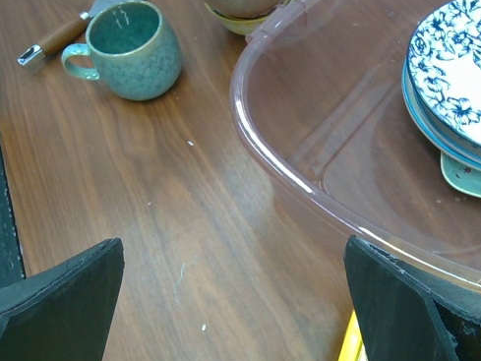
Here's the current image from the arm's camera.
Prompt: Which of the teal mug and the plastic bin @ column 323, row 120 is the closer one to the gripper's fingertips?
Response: The plastic bin

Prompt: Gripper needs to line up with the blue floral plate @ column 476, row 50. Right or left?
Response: Right

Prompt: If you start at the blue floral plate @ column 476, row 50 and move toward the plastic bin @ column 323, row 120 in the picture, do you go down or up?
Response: Down

